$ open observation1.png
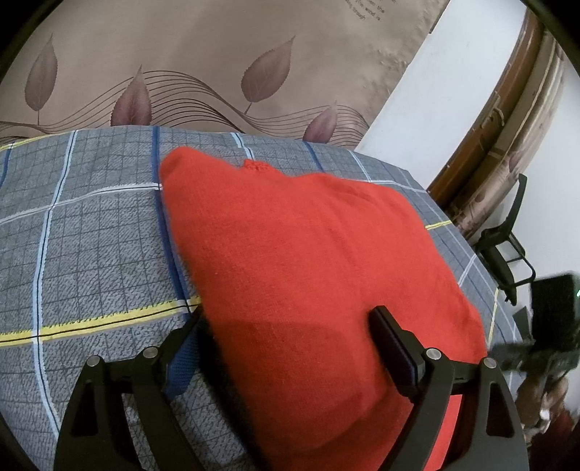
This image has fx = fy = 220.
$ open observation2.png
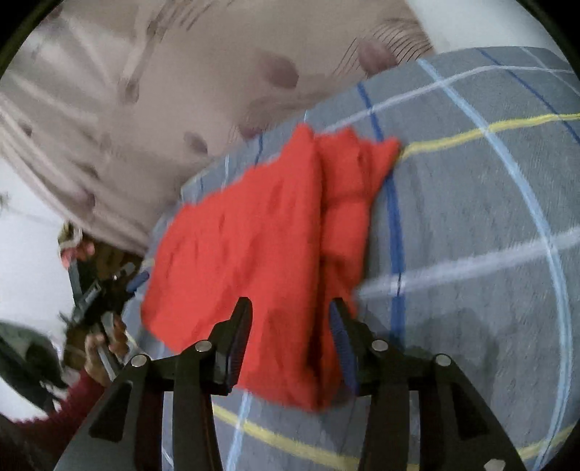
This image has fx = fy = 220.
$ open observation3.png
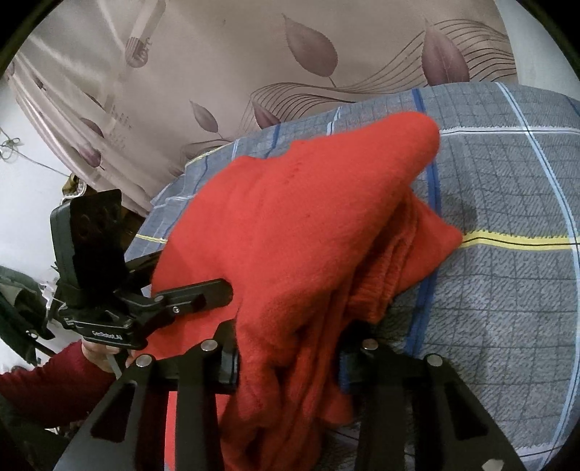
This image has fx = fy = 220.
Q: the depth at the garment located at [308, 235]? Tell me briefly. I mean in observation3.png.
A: It's about 7.3 centimetres away.
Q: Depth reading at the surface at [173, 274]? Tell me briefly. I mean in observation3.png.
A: About 15.8 centimetres.
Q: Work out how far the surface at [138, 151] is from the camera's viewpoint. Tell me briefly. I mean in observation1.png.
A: Somewhere near 16.8 centimetres.
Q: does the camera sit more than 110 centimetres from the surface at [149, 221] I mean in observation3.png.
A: no
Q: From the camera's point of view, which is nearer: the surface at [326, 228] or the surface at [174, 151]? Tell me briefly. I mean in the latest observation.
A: The surface at [326, 228].
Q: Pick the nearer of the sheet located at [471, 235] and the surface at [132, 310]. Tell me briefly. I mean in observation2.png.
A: The closer one is the sheet located at [471, 235].
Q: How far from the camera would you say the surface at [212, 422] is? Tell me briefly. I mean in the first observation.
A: Estimated at 7.5 centimetres.
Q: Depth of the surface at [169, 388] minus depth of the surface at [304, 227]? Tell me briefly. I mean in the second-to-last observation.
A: Looks like -7.7 centimetres.
